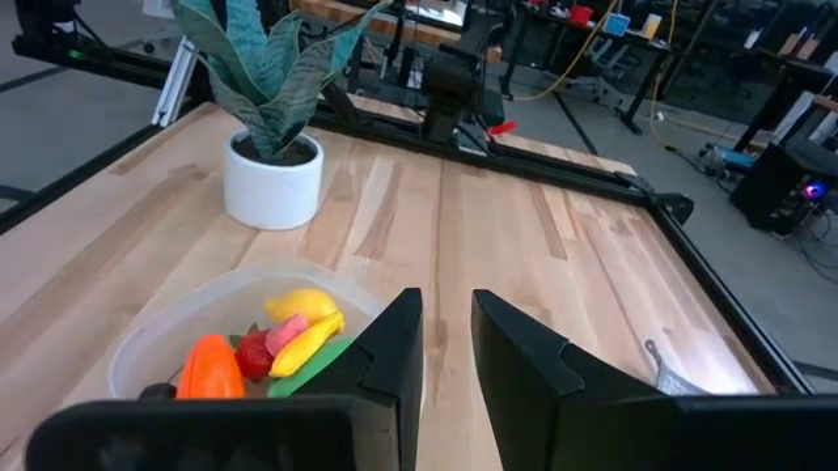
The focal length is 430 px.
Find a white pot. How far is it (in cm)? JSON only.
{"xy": [273, 177], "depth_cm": 40.5}
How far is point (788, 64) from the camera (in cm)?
316.6
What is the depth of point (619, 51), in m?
4.211
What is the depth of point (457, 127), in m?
0.703
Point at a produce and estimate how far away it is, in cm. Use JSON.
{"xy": [283, 343], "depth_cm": 27.9}
